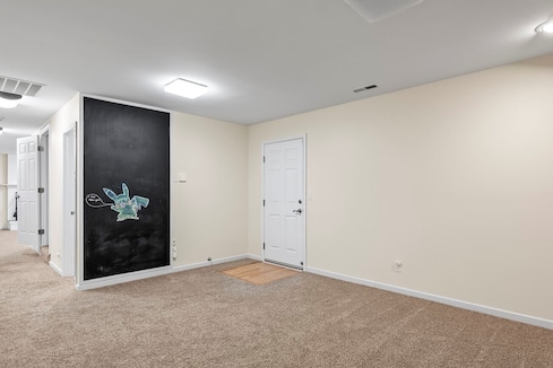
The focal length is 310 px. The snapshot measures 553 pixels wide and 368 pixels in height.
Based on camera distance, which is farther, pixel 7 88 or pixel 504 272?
pixel 7 88

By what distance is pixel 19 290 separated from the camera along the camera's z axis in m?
4.09

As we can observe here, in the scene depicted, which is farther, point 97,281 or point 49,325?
point 97,281

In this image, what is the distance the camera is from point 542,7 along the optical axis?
6.81 feet

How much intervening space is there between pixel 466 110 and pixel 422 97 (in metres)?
0.54

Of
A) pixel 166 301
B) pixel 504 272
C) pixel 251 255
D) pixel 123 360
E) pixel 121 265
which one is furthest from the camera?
pixel 251 255

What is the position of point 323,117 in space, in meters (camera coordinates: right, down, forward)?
(0.75, -1.01, 4.75)

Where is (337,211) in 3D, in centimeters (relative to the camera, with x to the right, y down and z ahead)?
(92, 42, 452)

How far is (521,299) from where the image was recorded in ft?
9.31

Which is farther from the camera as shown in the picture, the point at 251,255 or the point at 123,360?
the point at 251,255

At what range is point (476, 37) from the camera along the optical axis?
8.27ft

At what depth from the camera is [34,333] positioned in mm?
2845

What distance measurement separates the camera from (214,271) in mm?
4923

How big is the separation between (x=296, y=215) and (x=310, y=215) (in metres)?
0.27

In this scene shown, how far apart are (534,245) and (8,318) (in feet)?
17.0

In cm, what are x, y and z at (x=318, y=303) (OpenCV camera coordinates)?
(49, 137, 346)

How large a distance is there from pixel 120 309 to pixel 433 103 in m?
4.21

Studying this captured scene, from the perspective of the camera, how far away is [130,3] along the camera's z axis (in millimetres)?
2198

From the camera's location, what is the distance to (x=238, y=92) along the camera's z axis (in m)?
4.00

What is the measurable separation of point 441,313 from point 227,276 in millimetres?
2913

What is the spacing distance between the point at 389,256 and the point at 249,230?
2871 mm

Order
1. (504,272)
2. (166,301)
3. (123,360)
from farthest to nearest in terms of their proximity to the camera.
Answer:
1. (166,301)
2. (504,272)
3. (123,360)

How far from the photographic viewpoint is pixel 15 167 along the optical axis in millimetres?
10491
